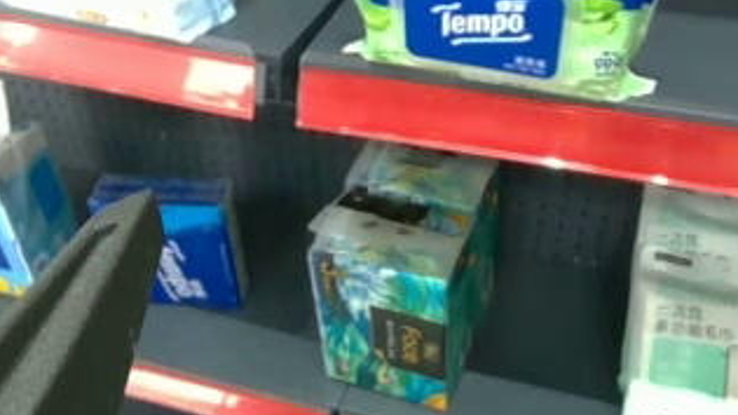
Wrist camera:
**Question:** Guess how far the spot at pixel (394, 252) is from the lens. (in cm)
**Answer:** It's roughly 66.2 cm from the lens.

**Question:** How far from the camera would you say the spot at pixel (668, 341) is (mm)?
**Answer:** I'd estimate 714 mm.

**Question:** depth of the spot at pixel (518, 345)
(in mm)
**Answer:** It's 819 mm away.

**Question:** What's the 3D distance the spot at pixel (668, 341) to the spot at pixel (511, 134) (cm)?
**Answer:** roughly 34.6 cm

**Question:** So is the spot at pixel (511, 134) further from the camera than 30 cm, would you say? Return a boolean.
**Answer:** true

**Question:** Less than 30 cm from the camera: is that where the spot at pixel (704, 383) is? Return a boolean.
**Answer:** false

